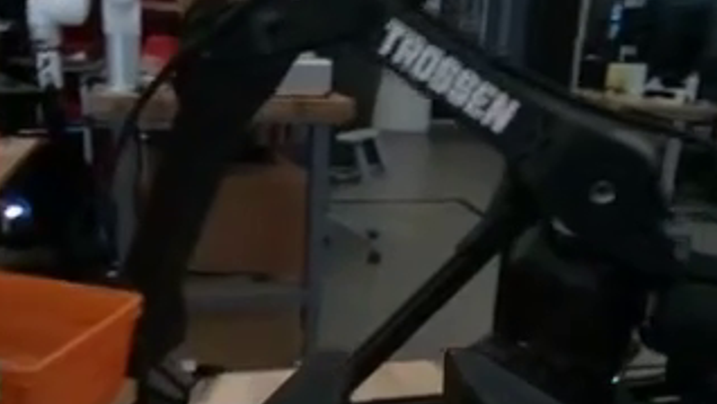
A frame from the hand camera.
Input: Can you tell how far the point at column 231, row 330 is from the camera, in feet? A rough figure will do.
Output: 8
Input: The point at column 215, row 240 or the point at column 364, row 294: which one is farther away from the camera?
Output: point at column 364, row 294
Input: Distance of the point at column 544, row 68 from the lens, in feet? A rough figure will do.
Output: 2
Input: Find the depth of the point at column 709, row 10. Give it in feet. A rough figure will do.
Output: 19
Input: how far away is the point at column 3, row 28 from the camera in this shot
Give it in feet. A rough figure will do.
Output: 12
